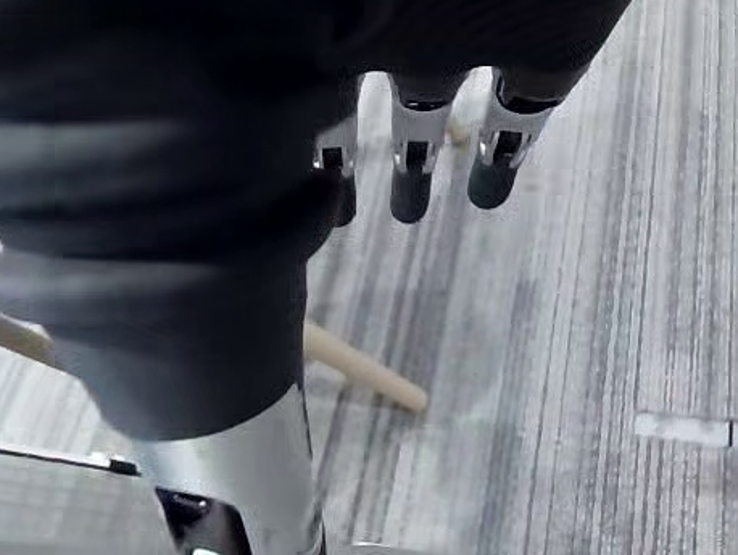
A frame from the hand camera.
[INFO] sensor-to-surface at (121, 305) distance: 4.8 centimetres.
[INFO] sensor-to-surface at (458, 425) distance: 47.2 centimetres.
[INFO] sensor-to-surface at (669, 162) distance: 46.9 centimetres.
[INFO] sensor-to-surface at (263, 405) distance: 5.9 centimetres.
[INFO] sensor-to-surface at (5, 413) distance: 119.7 centimetres.
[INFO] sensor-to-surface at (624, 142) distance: 50.5 centimetres.
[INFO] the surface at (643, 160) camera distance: 48.4 centimetres.
